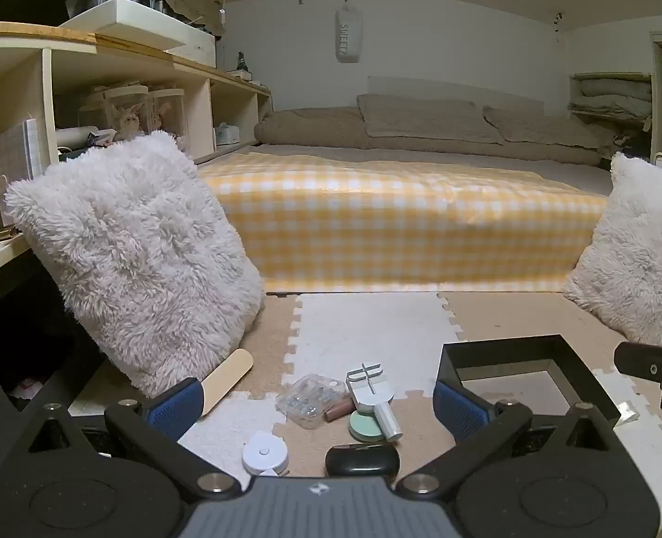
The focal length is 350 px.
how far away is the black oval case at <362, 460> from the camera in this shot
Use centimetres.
32.0 cm

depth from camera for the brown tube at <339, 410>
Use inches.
16.1 in

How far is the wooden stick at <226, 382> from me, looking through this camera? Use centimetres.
45.3 cm

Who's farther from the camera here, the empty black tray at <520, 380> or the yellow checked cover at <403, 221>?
The yellow checked cover

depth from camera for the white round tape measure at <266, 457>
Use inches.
13.4 in

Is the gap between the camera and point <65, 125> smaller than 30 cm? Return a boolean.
False

